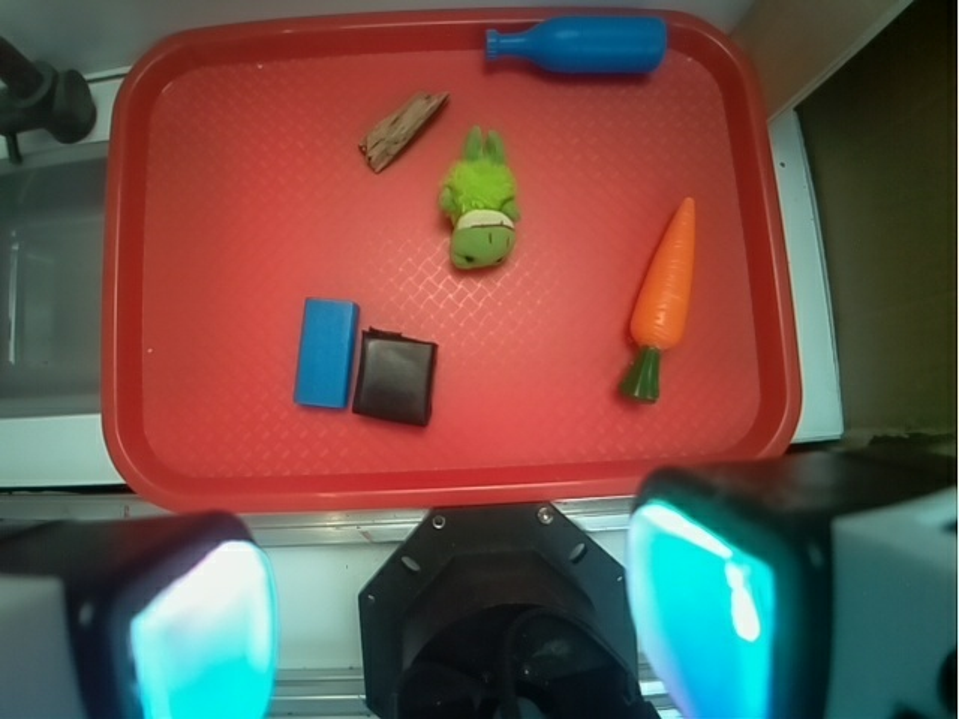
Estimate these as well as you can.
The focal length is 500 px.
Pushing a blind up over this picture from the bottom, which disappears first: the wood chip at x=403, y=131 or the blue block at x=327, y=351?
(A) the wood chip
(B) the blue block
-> B
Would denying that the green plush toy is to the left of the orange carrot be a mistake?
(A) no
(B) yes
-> B
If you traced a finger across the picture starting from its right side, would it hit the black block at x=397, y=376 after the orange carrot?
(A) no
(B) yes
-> B
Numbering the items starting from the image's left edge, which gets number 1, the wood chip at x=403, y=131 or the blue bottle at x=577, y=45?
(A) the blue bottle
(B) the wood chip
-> B
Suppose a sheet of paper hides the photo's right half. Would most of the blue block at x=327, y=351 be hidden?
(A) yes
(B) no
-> B
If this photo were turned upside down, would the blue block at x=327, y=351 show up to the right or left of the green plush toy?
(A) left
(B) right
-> B
